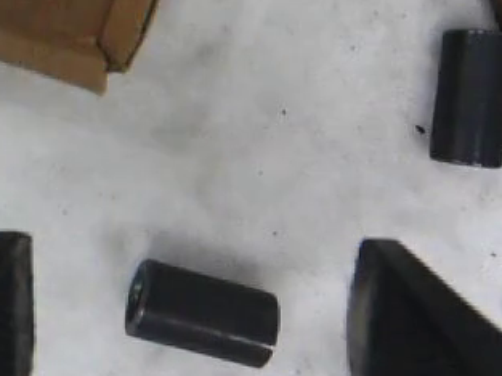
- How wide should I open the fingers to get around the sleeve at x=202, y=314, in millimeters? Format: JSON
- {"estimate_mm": 17}
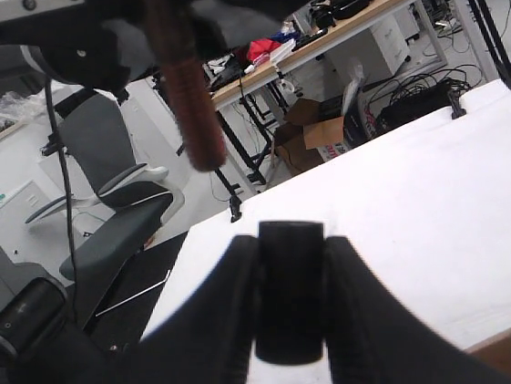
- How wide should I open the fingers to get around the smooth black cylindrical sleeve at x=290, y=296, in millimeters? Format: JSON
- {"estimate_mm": 15}
